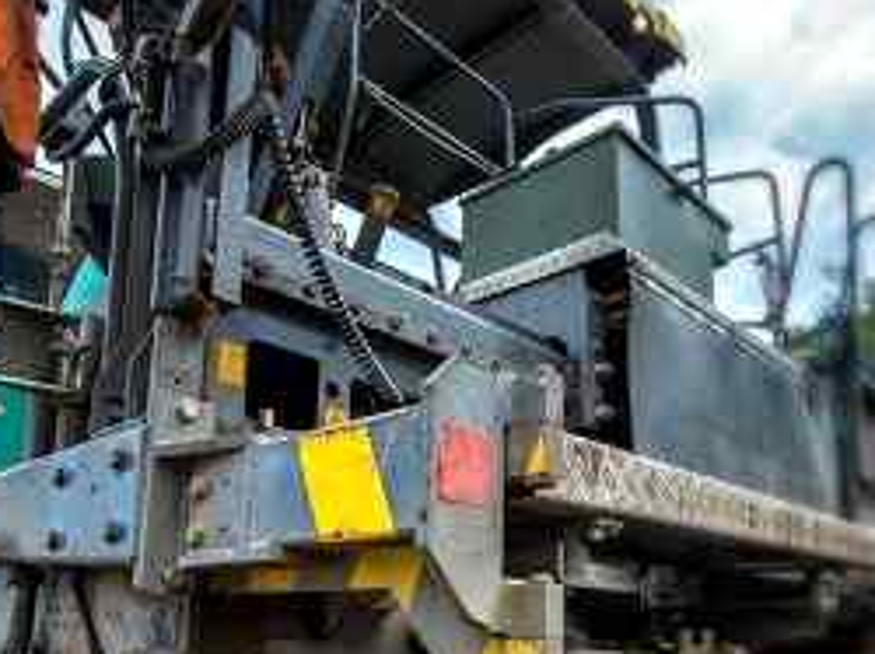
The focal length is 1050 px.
Work out how far the green metal panel at pixel (596, 208) is from the camera's viewpoint.
Options: 3.11 metres | 4.84 metres | 11.79 metres | 7.56 metres
Answer: 3.11 metres
